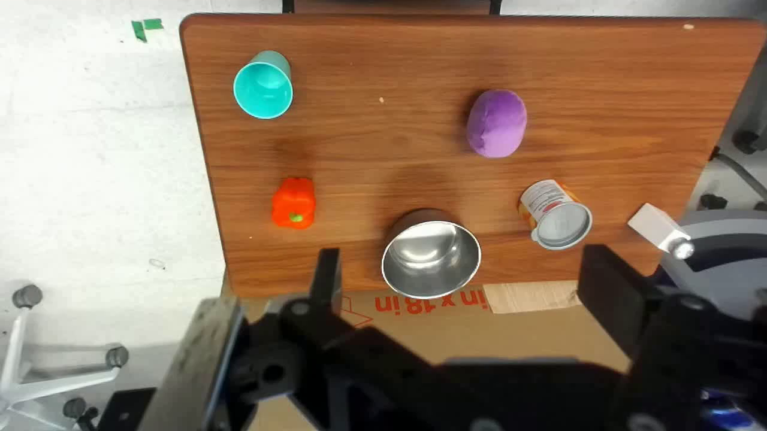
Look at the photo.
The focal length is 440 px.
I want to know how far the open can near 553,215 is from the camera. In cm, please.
51.5cm
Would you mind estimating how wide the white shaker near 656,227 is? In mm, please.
39mm
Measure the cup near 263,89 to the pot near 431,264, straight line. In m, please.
0.322m
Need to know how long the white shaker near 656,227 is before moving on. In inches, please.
3.4in
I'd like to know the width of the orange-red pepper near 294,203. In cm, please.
4.6cm
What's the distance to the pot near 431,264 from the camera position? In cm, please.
59.6cm
